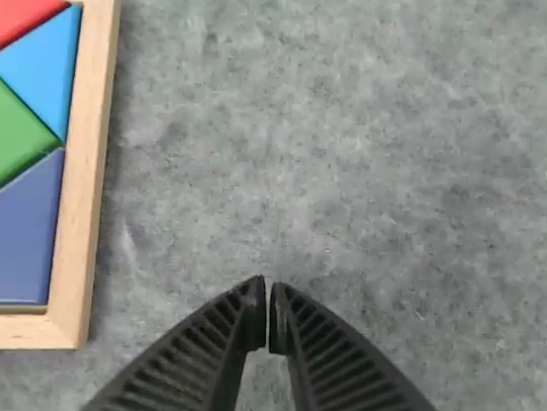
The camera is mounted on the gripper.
Could you check if the point at (446, 156) is closer to the camera than 39 centimetres?
A. Yes
B. No
A
Could you check if the point at (420, 316) is closer to the camera than 30 centimetres?
A. No
B. Yes
B
Could you check if the point at (203, 193) is closer to the camera than 7 centimetres?
A. No
B. Yes
A
Could you check if the point at (527, 183) is closer to the camera than 8 centimetres?
A. No
B. Yes
A
Could you check if the point at (472, 237) is closer to the camera than 7.1 centimetres?
A. Yes
B. No
B
Could you check if the point at (399, 224) is closer to the camera than 40 centimetres?
A. Yes
B. No
A
Guess how far the point at (156, 18) is from the lens.
A. 34.8 centimetres
B. 148.1 centimetres
C. 71.8 centimetres
D. 16.8 centimetres
D
